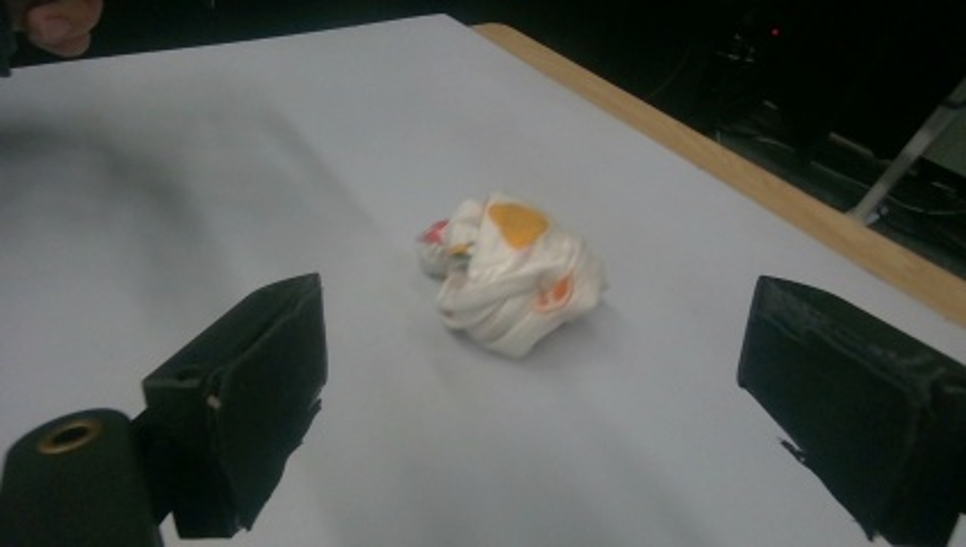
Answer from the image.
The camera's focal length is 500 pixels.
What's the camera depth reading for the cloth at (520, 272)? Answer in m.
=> 0.238
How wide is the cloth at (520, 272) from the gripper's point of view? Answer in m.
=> 0.074
